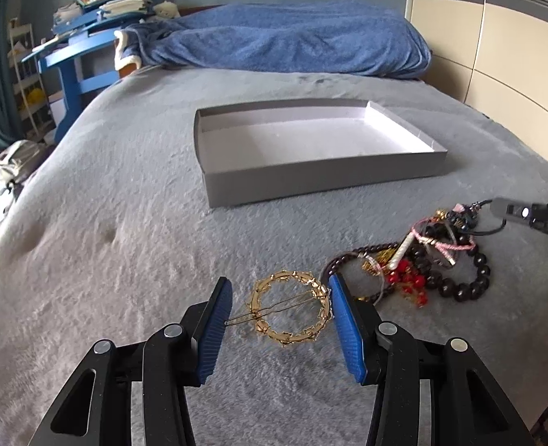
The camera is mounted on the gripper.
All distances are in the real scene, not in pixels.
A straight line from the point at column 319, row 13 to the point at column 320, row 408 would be 1371 mm long.
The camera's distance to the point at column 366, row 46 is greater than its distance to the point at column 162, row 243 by 619 mm.
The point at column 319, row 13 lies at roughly 884 mm from the camera.
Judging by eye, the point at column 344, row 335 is 84 mm from the camera.
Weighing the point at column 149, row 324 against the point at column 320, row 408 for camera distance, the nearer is the point at column 320, row 408.
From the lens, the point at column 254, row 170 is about 195 mm away.
